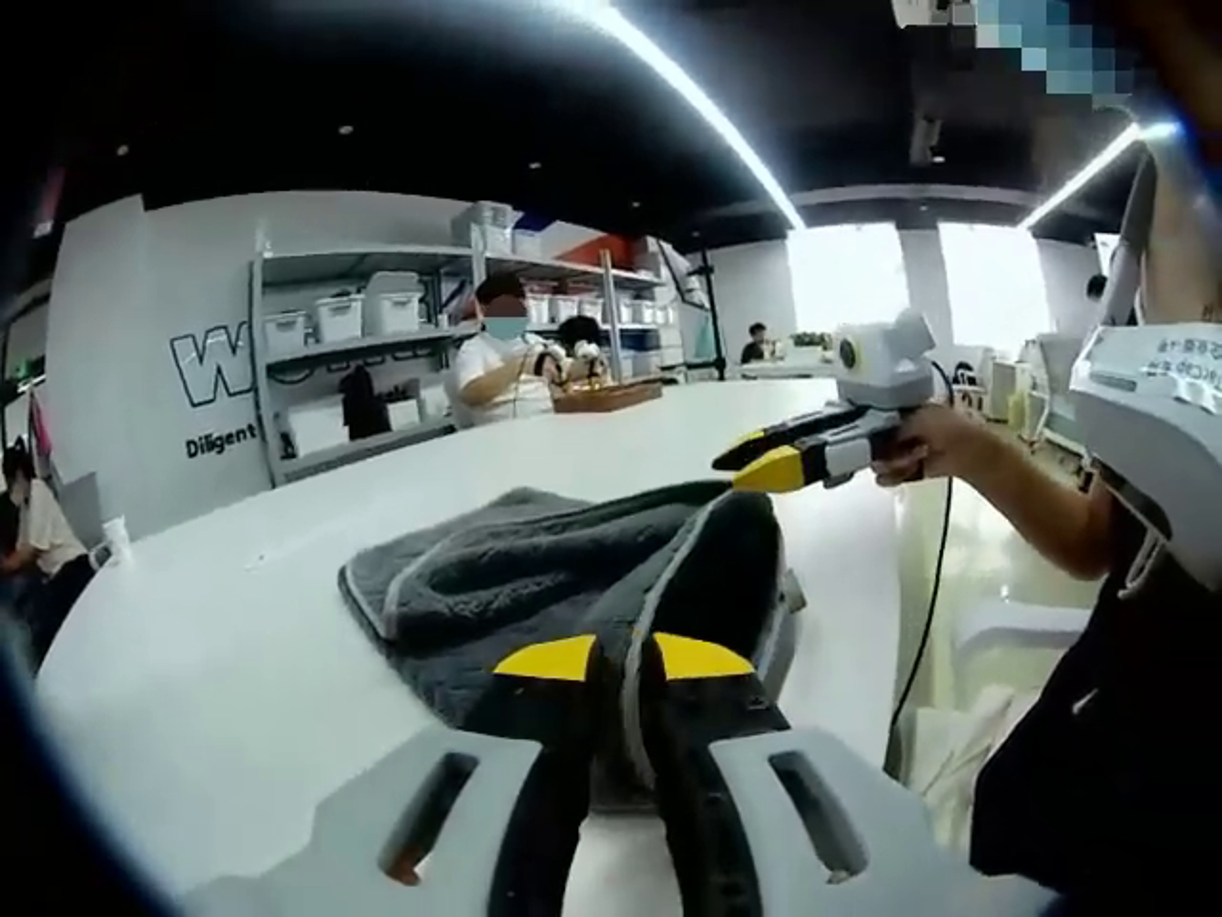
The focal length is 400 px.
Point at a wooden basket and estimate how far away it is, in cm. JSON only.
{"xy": [617, 396], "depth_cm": 128.3}
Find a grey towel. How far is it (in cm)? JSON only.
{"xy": [531, 568], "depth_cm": 25.3}
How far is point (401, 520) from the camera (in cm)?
46.5
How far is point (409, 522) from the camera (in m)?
0.456
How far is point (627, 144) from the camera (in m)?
2.659
